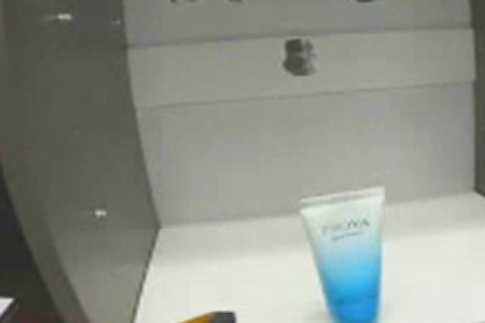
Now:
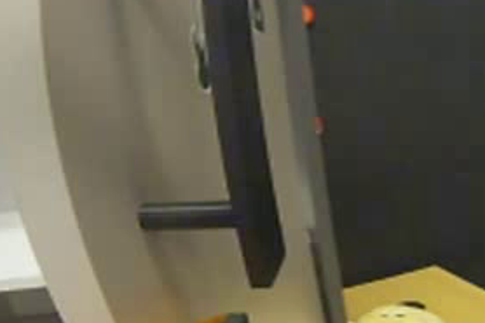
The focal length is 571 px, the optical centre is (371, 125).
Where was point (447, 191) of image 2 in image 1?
out of view
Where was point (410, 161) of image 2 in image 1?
out of view
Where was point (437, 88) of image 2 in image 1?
out of view
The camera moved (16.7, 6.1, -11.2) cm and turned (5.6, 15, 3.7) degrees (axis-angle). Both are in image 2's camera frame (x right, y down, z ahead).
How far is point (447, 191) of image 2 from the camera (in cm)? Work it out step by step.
In image 1: out of view, so can't triangulate
Estimated depth ≈ 121.6 cm
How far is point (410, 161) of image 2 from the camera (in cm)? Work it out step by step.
In image 1: out of view, so can't triangulate
Estimated depth ≈ 118.5 cm
